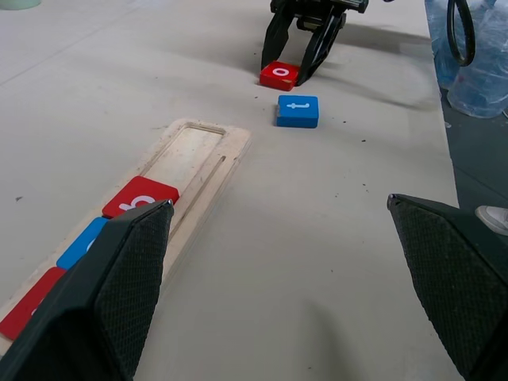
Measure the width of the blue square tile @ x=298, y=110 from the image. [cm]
3.1 cm.
